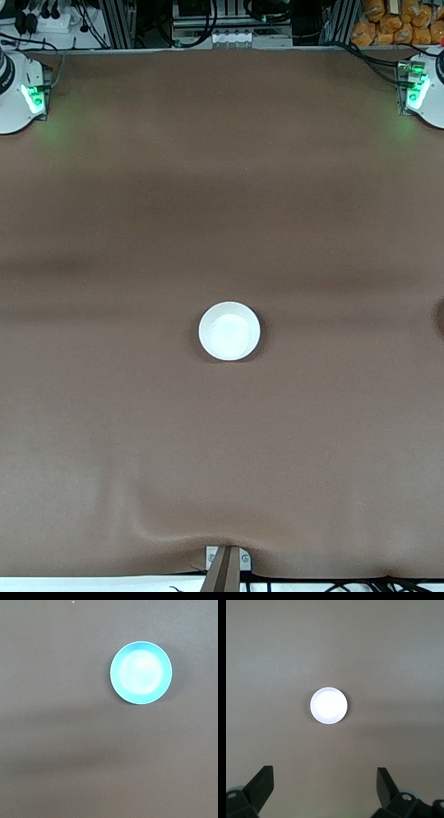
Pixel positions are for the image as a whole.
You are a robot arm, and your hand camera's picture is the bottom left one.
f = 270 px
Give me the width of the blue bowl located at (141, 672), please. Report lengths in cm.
12.7
